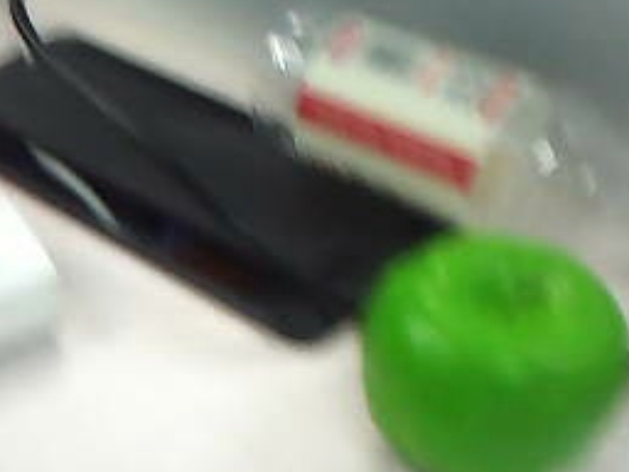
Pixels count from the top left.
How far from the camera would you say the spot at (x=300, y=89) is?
Somewhere near 465 millimeters.

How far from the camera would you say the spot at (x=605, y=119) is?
Somewhere near 470 millimeters.

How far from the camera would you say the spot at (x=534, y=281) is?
Somewhere near 343 millimeters.

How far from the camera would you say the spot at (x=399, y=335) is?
Somewhere near 335 millimeters.

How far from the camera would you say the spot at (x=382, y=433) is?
Somewhere near 384 millimeters.

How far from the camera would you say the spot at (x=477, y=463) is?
Somewhere near 338 millimeters.

